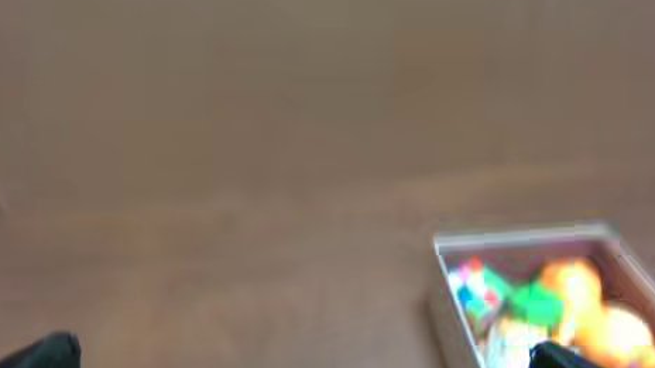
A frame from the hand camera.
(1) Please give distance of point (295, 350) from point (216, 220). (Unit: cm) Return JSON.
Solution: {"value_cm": 26.3}
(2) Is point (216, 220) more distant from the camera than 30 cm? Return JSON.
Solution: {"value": true}
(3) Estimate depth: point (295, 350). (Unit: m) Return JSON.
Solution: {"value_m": 0.501}
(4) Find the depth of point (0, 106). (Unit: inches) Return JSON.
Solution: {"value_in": 24.0}
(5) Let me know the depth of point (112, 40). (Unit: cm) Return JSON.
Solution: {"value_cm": 58.1}
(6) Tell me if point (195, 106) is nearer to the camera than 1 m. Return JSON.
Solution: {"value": true}
